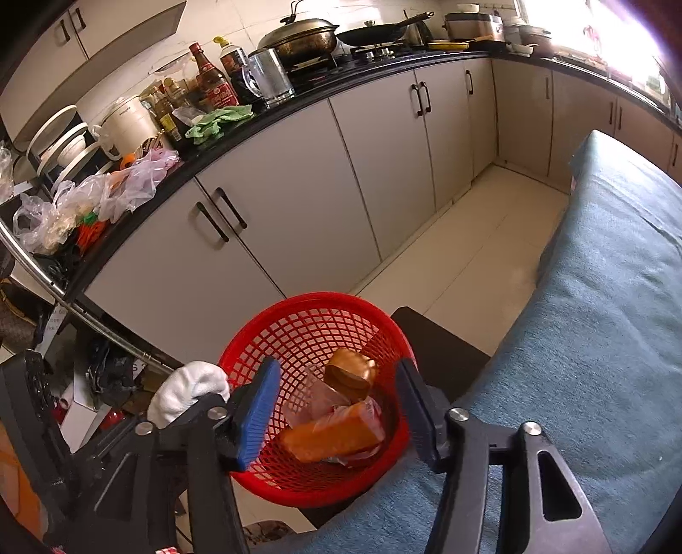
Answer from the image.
**quick q: the spot at (440, 137) under 21 in from the cam? Yes or no?**
no

**quick q: the spot at (530, 265) under 20 in from the cam? Yes or no?**
no

**quick q: the spot at (292, 217) under 10 in from the cam? Yes or no?**
no

**quick q: the spot at (315, 269) under 20 in from the cam? Yes or no?**
no

**quick q: the spot at (491, 402) under 3 in from the cam? Yes or no?**
no

**quick q: the spot at (365, 473) under 3 in from the cam? Yes or no?**
no

**Tell me how far it is between the spot at (440, 137) and the spot at (285, 456). I need it in inches. Round it.**
45

**Depth reading at the spot at (285, 456)? I need it in inches. Round it.**
10

